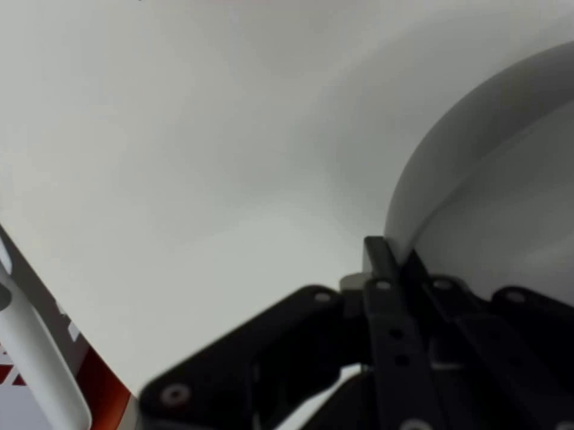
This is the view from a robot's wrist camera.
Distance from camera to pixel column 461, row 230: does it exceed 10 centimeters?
Yes
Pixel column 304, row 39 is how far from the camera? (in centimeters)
23.9 centimeters
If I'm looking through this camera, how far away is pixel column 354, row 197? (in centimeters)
30.3 centimeters
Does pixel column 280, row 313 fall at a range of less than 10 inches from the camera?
Yes
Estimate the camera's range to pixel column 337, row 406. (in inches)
3.3 inches
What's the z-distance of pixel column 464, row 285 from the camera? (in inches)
4.9 inches
